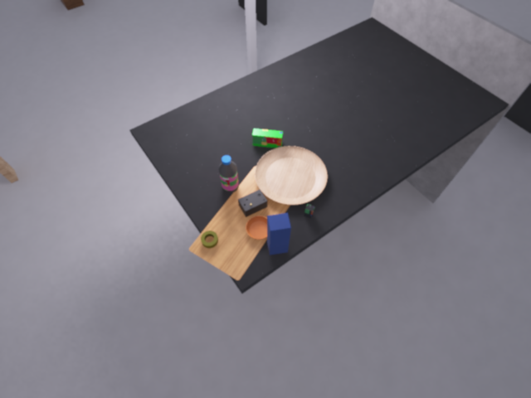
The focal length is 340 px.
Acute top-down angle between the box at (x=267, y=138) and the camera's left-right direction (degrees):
8°
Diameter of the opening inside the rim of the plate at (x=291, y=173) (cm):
26.4 cm
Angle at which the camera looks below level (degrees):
58°
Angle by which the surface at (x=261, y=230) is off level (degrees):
1°
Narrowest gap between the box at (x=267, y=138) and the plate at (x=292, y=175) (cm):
1.3 cm
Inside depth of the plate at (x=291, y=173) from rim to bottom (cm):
2.3 cm
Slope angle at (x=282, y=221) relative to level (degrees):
0°
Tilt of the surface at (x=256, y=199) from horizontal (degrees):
2°
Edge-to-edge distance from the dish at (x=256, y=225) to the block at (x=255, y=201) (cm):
2.0 cm
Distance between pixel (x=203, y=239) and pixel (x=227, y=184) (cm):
20.9 cm
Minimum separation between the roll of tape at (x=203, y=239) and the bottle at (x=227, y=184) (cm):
16.9 cm
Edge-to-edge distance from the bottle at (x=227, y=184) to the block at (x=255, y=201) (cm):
5.8 cm
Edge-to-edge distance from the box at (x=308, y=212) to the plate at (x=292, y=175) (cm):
2.0 cm
